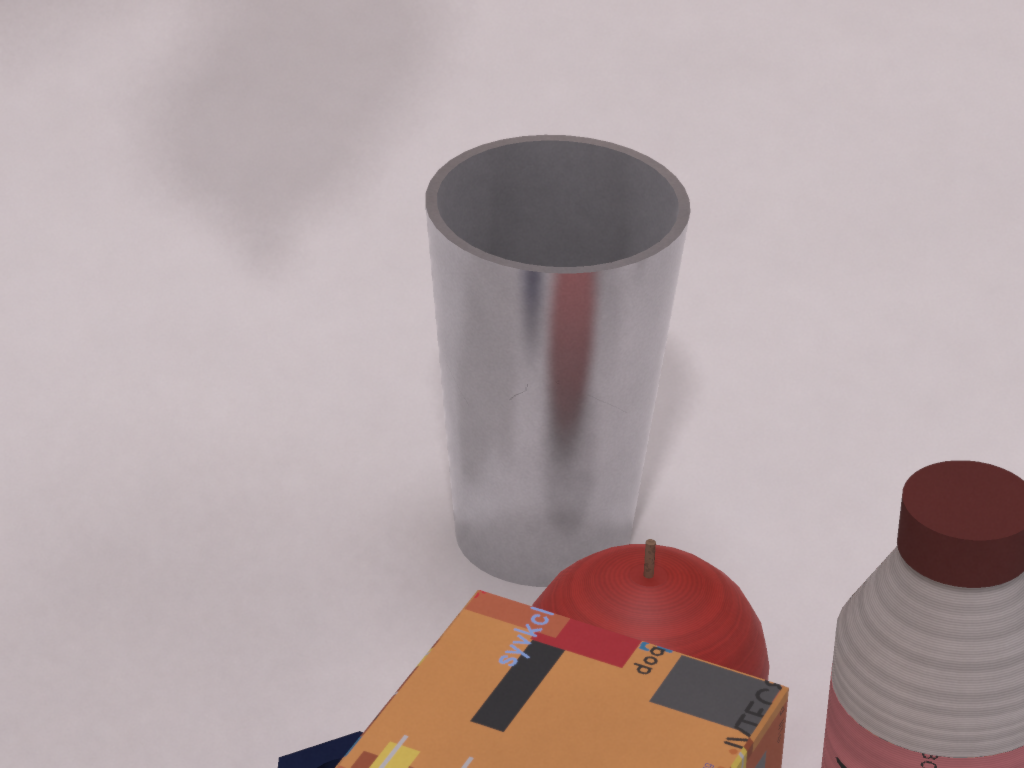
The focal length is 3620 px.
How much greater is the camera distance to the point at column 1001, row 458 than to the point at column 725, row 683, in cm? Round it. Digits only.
35
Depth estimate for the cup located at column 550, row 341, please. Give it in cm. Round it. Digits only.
92
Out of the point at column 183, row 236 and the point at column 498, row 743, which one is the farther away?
point at column 183, row 236
